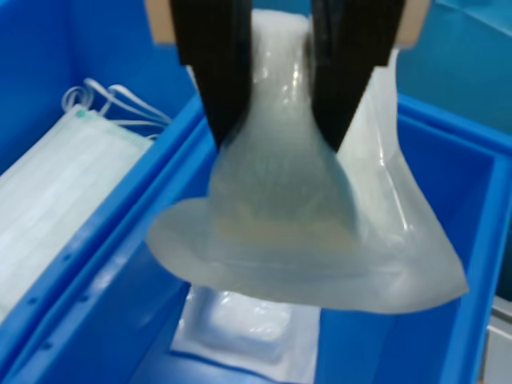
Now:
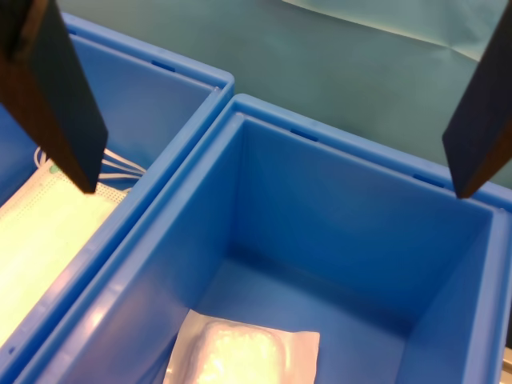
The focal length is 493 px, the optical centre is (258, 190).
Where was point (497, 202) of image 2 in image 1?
[498, 148]
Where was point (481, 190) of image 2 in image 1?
[484, 136]
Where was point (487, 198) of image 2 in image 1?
[489, 144]
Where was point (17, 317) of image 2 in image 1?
[52, 245]
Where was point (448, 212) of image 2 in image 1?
[454, 157]
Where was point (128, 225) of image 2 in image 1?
[168, 153]
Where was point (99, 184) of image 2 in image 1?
[124, 129]
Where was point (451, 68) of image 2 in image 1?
[461, 30]
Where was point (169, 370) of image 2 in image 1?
[189, 297]
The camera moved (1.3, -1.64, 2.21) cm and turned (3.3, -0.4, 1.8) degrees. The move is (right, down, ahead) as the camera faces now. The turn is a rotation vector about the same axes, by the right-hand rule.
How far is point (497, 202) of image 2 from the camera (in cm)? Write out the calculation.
In image 1: (498, 148)
Lens distortion: small
Without the rotation = (498, 148) rotated by (-3.3, 0.4, -1.8) degrees = (500, 169)
Parallax in y = 169 - 202 = -33 px
Pixels from centre = 169 - 190 = -21 px
Depth = (focal length * move down - pixels from centre * move ahead) / parallax = (493 * (-1.64) - (-21) * 2.21) / (-33) = (-808.52 - (-46.41)) / (-33) = -762.11 / (-33) = 23.1 cm
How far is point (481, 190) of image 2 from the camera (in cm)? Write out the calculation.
In image 1: (484, 136)
Lens distortion: small
Without the rotation = (484, 136) rotated by (-3.3, 0.4, -1.8) degrees = (486, 157)
Parallax in y = 157 - 190 = -33 px
Pixels from centre = 157 - 190 = -33 px
Depth = (focal length * move down - pixels from centre * move ahead) / parallax = (493 * (-1.64) - (-33) * 2.21) / (-33) = (-808.52 - (-72.93)) / (-33) = -735.59 / (-33) = 22.3 cm
